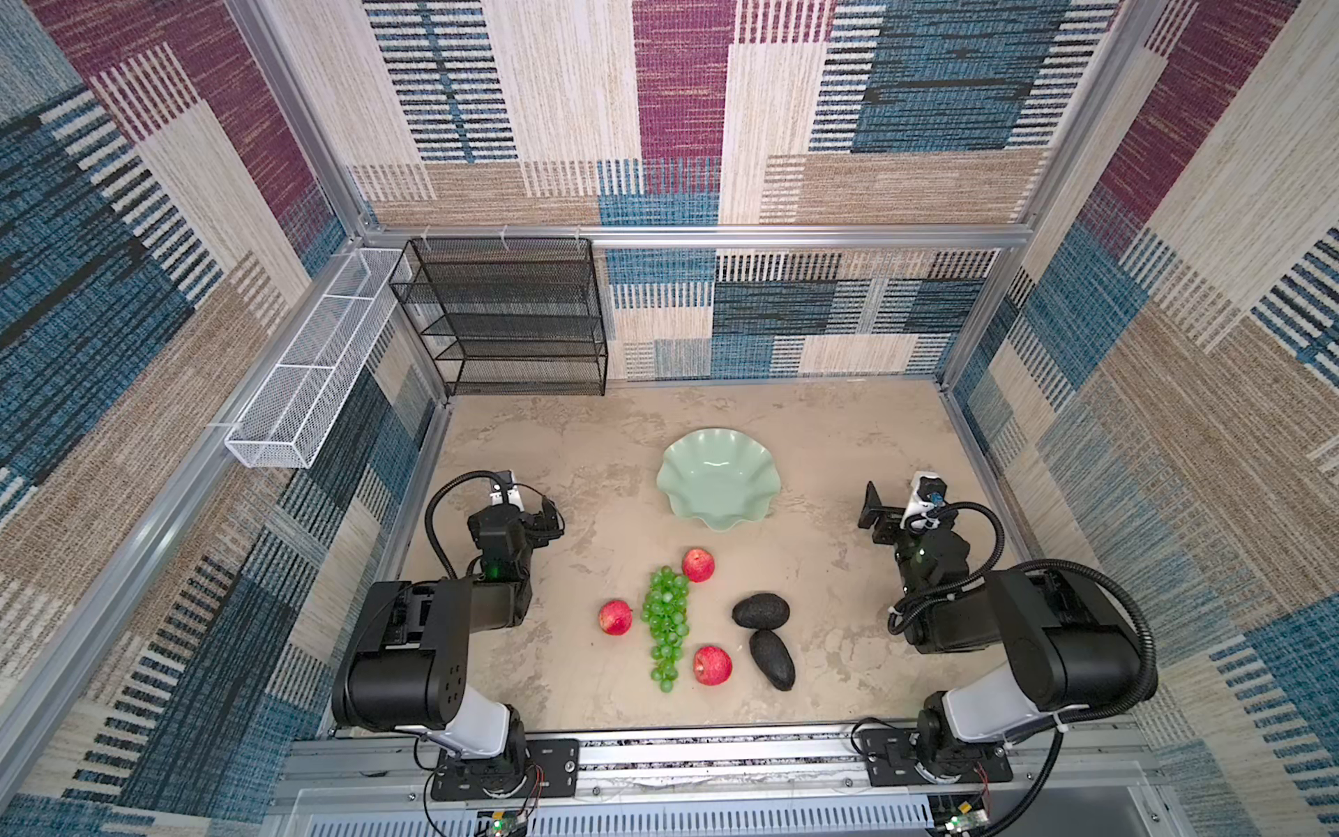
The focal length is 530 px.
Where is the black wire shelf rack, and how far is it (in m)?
(496, 317), 1.129 m
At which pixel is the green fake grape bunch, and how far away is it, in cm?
(666, 608), 85.1 cm
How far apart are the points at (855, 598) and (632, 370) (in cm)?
68.5
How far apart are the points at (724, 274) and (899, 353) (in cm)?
47.0
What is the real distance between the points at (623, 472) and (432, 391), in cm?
51.5
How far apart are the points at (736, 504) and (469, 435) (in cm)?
59.5
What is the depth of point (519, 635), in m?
0.873
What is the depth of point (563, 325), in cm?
114.7
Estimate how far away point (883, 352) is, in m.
1.223
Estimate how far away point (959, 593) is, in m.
0.686
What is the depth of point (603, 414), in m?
1.181
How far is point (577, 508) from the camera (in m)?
1.025
